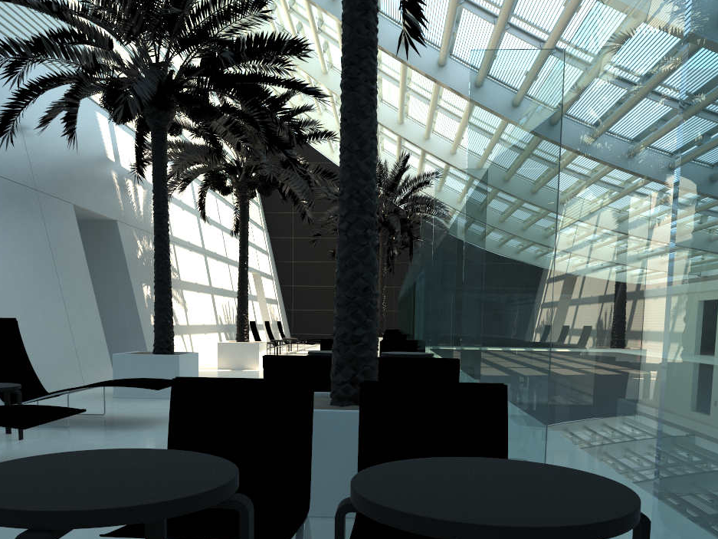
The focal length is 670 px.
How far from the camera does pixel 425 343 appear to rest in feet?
31.0

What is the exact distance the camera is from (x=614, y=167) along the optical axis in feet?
9.55

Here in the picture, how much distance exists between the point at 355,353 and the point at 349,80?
1707 mm

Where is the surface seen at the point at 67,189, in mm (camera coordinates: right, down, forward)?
(-5215, -1397, 12340)

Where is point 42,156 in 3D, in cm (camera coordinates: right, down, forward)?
(-533, -186, 1170)

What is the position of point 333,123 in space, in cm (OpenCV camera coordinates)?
(-104, -583, 2880)

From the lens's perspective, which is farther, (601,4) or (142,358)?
(142,358)

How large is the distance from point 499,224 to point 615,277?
114 cm

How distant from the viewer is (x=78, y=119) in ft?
45.1

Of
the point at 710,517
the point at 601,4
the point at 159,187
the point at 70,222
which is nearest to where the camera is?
the point at 710,517

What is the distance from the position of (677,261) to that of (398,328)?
2840 cm

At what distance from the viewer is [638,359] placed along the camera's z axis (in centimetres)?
246

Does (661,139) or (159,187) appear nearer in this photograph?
(661,139)

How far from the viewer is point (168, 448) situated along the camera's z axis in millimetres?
3135

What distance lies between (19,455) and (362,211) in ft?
11.8

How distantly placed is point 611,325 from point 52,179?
11148 mm

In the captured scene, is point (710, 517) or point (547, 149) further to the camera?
point (547, 149)

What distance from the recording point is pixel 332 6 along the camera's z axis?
54.4 ft

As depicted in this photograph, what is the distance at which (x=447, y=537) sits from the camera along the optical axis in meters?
1.26

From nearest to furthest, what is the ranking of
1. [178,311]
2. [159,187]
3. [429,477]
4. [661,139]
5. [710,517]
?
[710,517] → [429,477] → [661,139] → [159,187] → [178,311]

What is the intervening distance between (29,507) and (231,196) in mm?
26927

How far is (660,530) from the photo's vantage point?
0.98 metres

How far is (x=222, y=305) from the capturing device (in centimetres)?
2173
